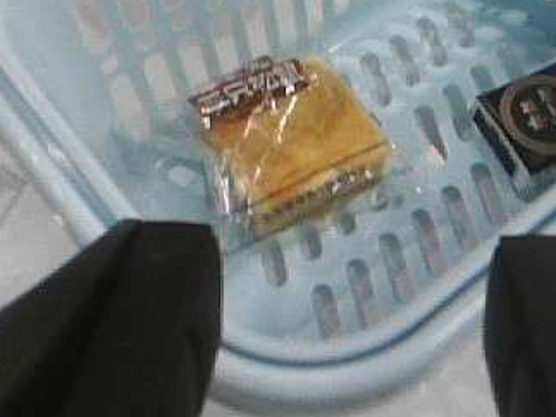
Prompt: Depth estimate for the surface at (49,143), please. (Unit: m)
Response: 0.264 m

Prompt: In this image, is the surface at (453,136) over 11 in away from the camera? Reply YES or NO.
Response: YES

